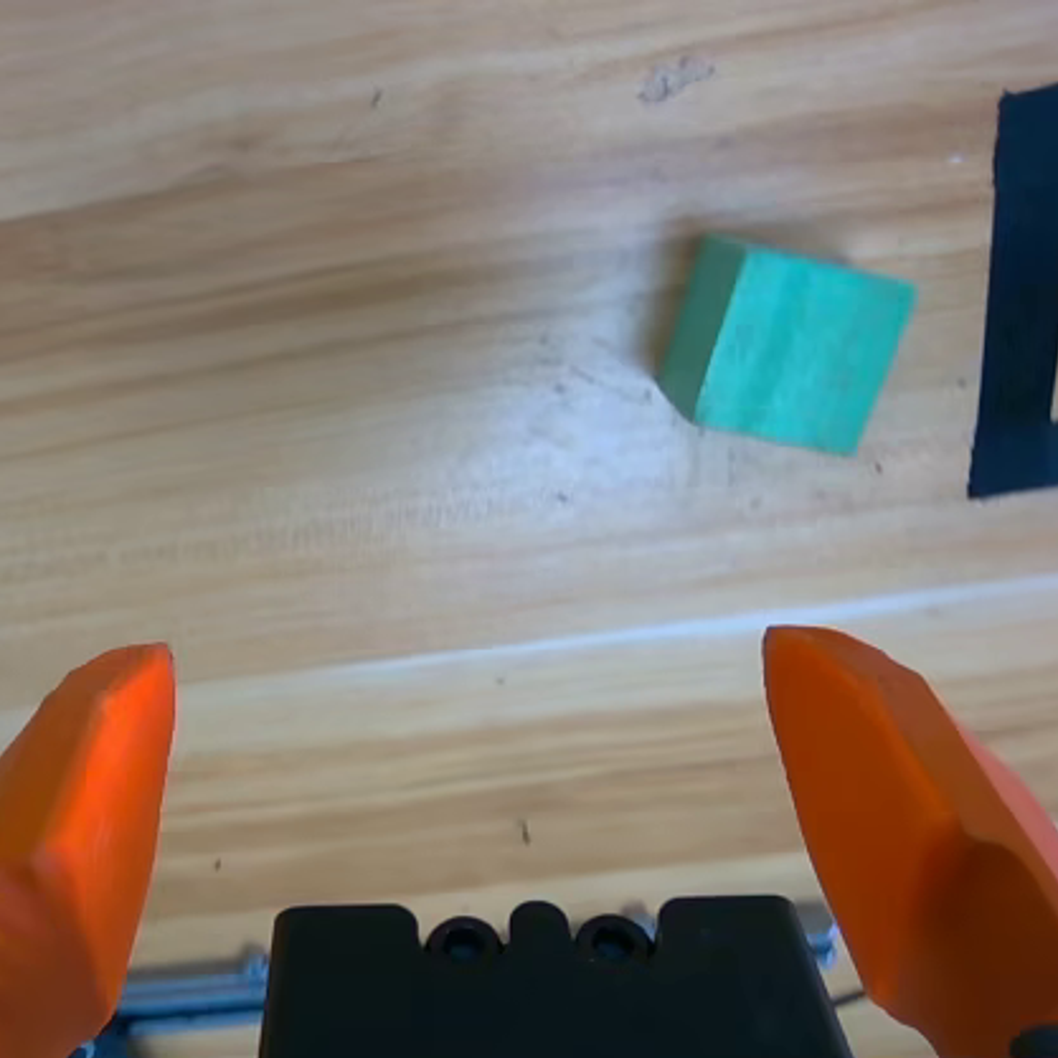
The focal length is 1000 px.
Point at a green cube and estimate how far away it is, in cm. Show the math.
Position in the image: (785, 341)
Edges: (755, 437), (800, 255)
Span in pixels = √((800 − 755)² + (437 − 255)²) = 187 px
True span ≈ 4.0 cm
Depth = focal length × true span ÷ span in pixels = 1000 × 4.0 ÷ 187 = 21.4 cm
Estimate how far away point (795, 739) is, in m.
0.129
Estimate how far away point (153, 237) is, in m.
0.255
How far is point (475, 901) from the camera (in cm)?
34.6
